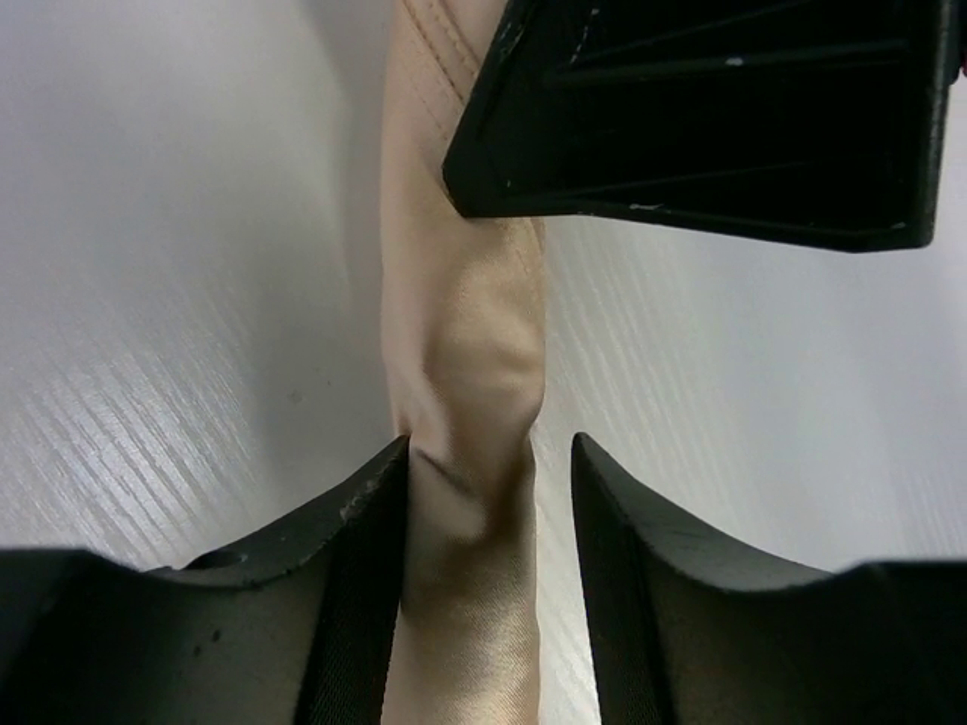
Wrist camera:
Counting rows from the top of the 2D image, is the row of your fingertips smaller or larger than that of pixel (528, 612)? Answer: Smaller
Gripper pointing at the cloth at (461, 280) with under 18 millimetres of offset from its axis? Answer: Nope
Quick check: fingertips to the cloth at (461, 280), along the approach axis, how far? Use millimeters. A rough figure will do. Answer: 11 millimetres
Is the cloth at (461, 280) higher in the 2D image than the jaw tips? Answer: Yep
